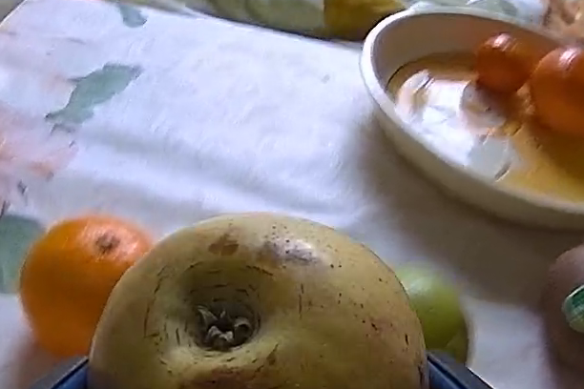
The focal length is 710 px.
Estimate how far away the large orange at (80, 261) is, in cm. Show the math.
True span ≈ 5.1 cm
Endpoints: (35, 338), (108, 216)
Span in the image = √((108 − 35)² + (338 − 216)²) = 142 px
Distance from the camera = focal length × true span / span in the image = 710 × 5.1 / 142 = 25.5 cm
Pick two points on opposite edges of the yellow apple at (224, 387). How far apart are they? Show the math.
True span ≈ 5.8 cm
Endpoints: (89, 387), (426, 387)
Span in the image = 426 − 89 = 337 px
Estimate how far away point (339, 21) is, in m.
0.812
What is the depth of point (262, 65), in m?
0.427
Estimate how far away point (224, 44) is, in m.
0.441
